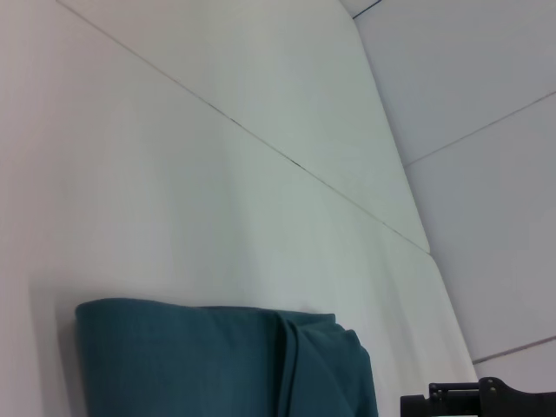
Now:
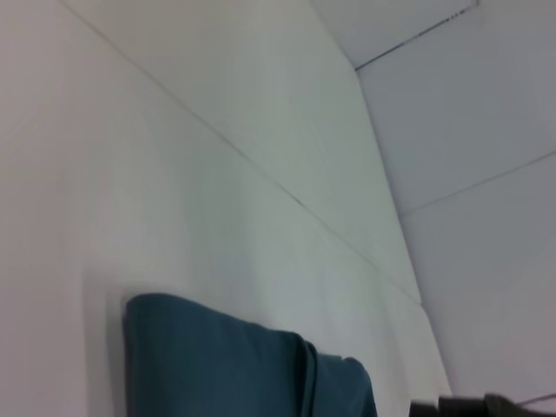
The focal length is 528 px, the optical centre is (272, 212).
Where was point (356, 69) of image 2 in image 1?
[354, 17]
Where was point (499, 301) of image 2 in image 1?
[507, 245]
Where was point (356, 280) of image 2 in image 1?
[360, 236]
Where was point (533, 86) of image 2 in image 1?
[537, 22]
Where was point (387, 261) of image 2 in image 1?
[393, 213]
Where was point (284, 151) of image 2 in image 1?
[278, 112]
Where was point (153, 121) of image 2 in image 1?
[135, 95]
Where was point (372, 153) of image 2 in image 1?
[373, 104]
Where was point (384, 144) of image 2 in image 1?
[386, 94]
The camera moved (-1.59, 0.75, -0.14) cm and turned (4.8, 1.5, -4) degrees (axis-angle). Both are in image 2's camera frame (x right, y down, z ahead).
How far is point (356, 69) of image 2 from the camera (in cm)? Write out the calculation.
In image 1: (354, 17)
Lens distortion: small
With the camera's turn undone = (354, 17) rotated by (-4.8, -1.5, 4) degrees = (349, 72)
Parallax in x = 349 − 356 = -7 px, too small to triangulate
Depth ≈ 118.6 cm
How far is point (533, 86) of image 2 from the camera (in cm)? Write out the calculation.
In image 1: (537, 22)
Lens distortion: small
With the camera's turn undone = (537, 22) rotated by (-4.8, -1.5, 4) degrees = (524, 90)
Parallax in x = 524 − 533 = -9 px, too small to triangulate
Depth ≈ 95.1 cm
